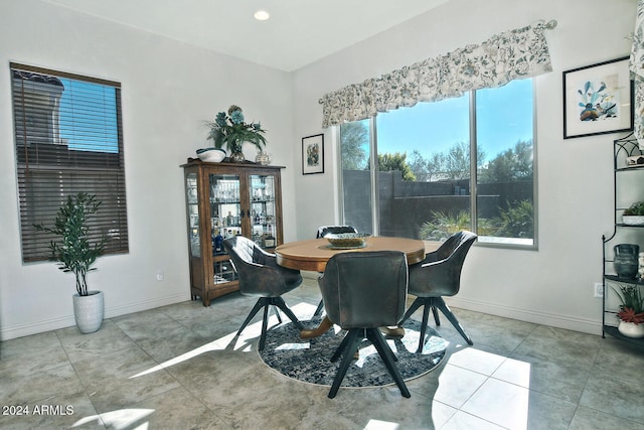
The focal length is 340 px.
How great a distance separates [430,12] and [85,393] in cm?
431

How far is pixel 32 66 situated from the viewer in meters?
3.10

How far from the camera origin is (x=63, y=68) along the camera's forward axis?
3258 millimetres

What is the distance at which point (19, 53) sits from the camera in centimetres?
303

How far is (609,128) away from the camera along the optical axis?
8.48 feet

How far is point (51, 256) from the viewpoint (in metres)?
3.18

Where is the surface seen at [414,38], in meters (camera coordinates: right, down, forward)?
(0.99, -1.89, 3.68)

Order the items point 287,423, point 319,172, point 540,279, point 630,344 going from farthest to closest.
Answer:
point 319,172 > point 540,279 > point 630,344 > point 287,423

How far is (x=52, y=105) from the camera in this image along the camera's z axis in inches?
127

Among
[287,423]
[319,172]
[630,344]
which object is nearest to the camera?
[287,423]

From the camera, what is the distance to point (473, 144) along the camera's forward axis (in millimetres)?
3379

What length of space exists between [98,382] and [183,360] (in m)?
0.52

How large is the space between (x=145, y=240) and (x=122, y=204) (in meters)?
0.44

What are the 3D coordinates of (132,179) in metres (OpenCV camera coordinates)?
(-2.02, -0.37, 3.66)

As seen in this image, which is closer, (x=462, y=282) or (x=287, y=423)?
(x=287, y=423)

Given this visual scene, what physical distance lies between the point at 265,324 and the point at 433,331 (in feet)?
4.54

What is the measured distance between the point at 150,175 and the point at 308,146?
214 cm

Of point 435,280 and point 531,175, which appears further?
point 531,175

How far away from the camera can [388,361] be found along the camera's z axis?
203cm

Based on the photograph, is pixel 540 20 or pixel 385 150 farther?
pixel 385 150

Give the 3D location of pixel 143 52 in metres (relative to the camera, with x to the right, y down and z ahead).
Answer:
(-1.93, -1.75, 3.72)

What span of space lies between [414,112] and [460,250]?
2.02 m

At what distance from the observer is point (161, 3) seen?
3.22 meters
